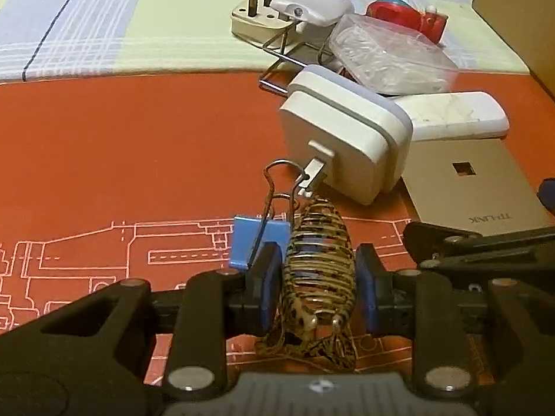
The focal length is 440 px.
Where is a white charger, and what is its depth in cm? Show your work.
Pixel: (347, 135)
Endpoints: (281, 120), (405, 162)
Apparent size = sqrt((405 - 281)^2 + (162 - 120)^2) = 131 px
Physical size: about 6.3 cm
Distance = focal length * physical size / apparent size = 440 * 6.3 / 131 = 21.2 cm
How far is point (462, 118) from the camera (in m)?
0.280
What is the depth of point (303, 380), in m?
0.061
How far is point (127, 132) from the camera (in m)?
0.246
